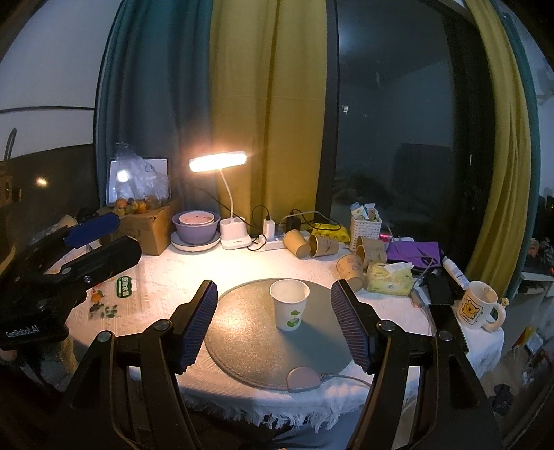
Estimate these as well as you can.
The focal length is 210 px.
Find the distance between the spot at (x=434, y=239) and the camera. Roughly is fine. 97 cm
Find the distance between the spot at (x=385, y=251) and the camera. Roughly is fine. 62 cm
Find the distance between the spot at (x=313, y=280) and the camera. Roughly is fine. 55 cm
